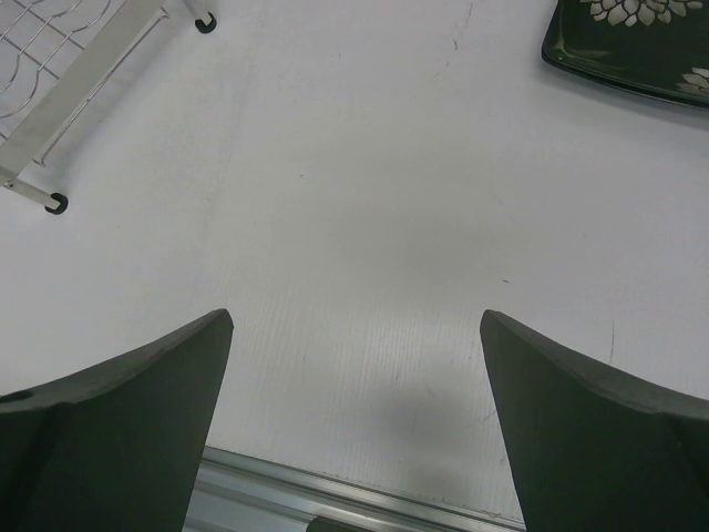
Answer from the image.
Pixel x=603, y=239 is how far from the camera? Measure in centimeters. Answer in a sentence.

The camera sees pixel x=603, y=239 at a depth of 35.6 centimeters.

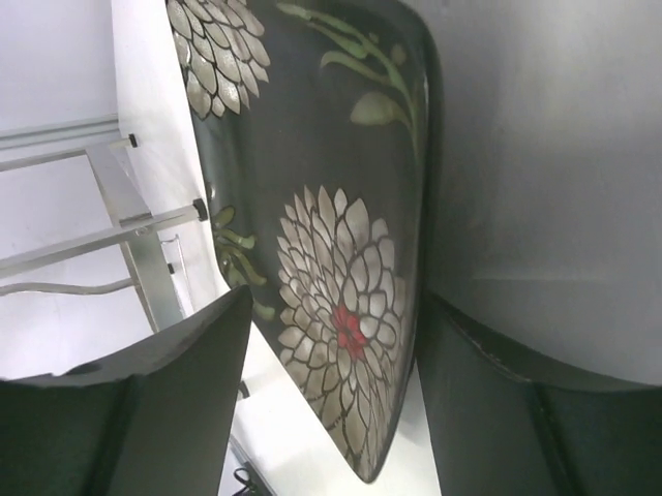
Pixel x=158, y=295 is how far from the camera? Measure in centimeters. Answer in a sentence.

The camera sees pixel x=158, y=295 at a depth of 42.0 centimeters.

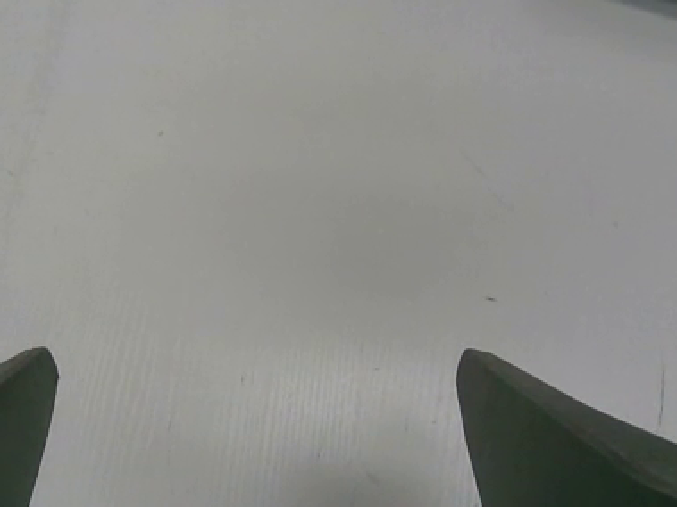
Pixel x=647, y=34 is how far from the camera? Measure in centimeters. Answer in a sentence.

The camera sees pixel x=647, y=34 at a depth of 41.0 centimeters.

